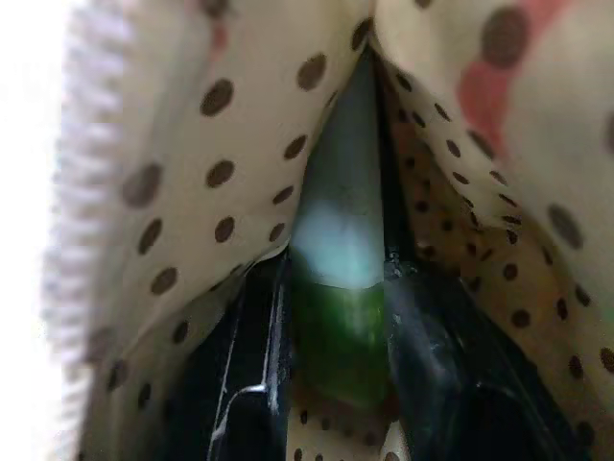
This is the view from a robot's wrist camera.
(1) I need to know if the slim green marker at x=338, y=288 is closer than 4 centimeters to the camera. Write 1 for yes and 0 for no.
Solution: 0
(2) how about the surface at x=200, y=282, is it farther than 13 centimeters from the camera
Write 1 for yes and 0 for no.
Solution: 0
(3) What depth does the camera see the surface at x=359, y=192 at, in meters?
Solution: 0.077 meters
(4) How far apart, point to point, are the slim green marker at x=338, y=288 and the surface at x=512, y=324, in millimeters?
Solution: 36 millimeters
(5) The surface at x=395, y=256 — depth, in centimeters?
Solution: 8.0 centimeters
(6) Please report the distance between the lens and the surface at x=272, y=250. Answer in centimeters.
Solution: 7.5 centimeters
